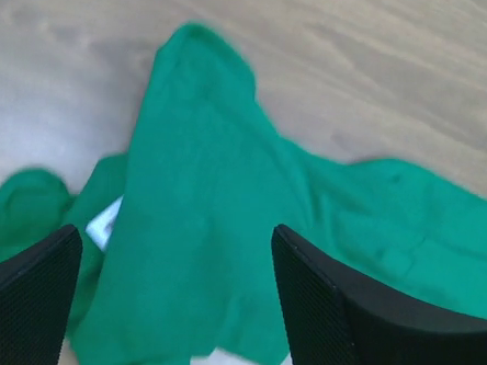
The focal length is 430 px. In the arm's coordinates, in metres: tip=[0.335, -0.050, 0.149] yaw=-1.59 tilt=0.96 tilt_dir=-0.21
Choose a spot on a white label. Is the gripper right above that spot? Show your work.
White label: pixel (99, 228)
Going straight down, the gripper lands at: (131, 217)
Offset right in the picture ≈ -0.020 m
Offset up in the picture ≈ -0.007 m
Picture right, in the arm's axes = (cos(yaw), sin(yaw)) = (cos(-1.59), sin(-1.59)) = (-0.019, -1.000)
Picture up, in the arm's axes = (-sin(yaw), cos(yaw)) = (1.000, -0.019)
Move = offset right × picture right + offset up × picture up = -0.020 × (-0.019, -1.000) + (-0.007) × (1.000, -0.019) = (-0.007, 0.020) m
Goal = tip + move = (0.335, -0.050) + (-0.007, 0.020) = (0.328, -0.030) m
Distance to move = √((-0.007)² + 0.020²) = 0.021 m
Lined up (within 0.02 m)? 0.021 ≥ 0.02, so no
